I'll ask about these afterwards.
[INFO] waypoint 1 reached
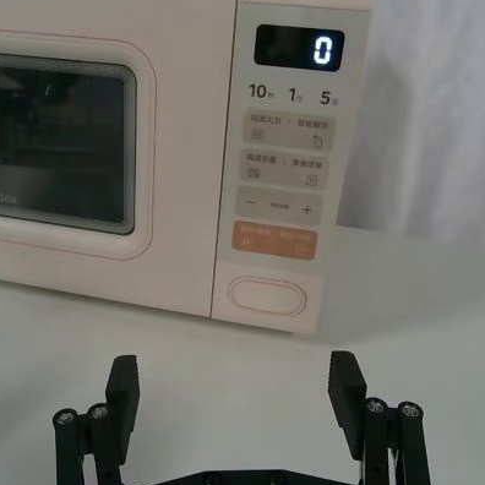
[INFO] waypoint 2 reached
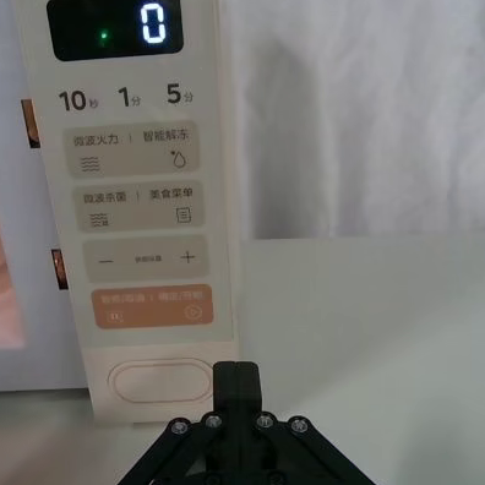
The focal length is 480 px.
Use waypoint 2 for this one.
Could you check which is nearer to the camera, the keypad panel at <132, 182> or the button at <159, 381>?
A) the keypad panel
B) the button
A
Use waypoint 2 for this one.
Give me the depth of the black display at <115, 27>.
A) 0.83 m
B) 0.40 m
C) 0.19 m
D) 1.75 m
C
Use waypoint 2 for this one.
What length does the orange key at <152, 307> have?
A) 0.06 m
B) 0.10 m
A
